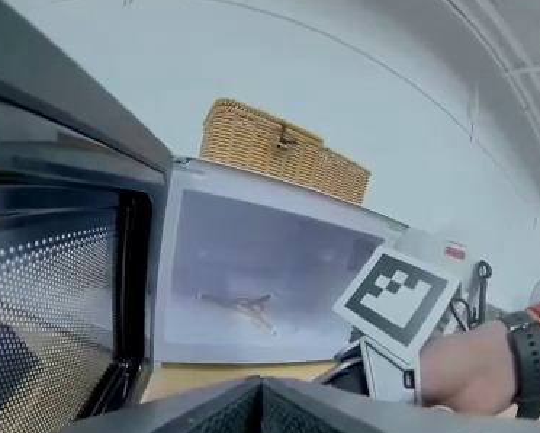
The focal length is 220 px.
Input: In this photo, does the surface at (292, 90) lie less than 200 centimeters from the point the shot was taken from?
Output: yes
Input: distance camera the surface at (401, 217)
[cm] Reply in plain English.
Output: The surface at (401, 217) has a depth from the camera of 137.6 centimeters.
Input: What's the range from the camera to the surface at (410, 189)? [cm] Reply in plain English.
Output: From the viewpoint of this photo, the surface at (410, 189) is 138.8 centimeters away.
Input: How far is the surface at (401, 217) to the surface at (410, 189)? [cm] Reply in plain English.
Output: The surface at (410, 189) lies at a distance from the surface at (401, 217) of about 20.2 centimeters.
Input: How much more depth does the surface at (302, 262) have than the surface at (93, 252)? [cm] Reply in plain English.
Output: The distance from the camera to the surface at (302, 262) minus the distance to the surface at (93, 252) comes out to 36.5 centimeters.
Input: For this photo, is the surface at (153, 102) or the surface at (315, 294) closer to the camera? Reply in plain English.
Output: Comparing the surface at (153, 102) with the surface at (315, 294), the nearer to the camera is the surface at (315, 294).
